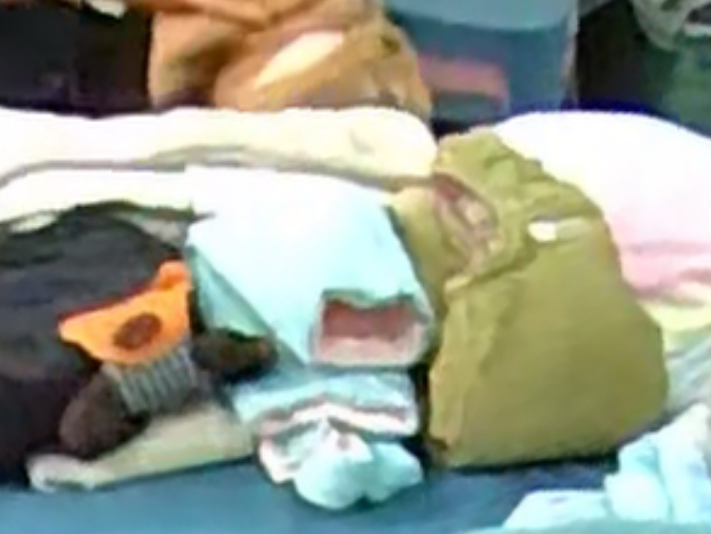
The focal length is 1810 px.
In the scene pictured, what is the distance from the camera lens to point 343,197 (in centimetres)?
145.4

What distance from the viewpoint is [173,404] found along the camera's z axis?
1259 mm

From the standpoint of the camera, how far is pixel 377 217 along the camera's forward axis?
4.648 ft

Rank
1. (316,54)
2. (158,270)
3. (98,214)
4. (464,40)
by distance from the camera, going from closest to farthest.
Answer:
1. (158,270)
2. (98,214)
3. (316,54)
4. (464,40)

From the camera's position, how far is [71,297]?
4.326 ft

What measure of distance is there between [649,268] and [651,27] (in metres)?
1.17

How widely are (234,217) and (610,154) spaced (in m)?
0.42

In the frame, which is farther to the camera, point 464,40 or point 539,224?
point 464,40

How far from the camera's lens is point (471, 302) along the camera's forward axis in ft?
4.11

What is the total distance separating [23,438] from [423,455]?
0.28 m

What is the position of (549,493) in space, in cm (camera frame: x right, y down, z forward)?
(13.3, 15.6, 122.9)

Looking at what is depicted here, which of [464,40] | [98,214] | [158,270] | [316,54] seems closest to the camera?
[158,270]

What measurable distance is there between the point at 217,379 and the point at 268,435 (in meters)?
0.05

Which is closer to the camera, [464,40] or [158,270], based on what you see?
[158,270]

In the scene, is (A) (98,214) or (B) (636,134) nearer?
(A) (98,214)

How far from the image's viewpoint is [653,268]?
1410 millimetres

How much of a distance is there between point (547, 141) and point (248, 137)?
0.32m

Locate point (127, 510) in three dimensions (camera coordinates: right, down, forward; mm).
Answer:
(-158, 169, 1266)

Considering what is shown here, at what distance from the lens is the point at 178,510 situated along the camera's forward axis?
1.26 m

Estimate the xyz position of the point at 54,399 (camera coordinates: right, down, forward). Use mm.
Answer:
(-205, 91, 1261)

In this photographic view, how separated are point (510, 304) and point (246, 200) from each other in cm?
30.9

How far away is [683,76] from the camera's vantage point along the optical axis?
8.391 ft

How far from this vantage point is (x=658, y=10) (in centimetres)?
251.6
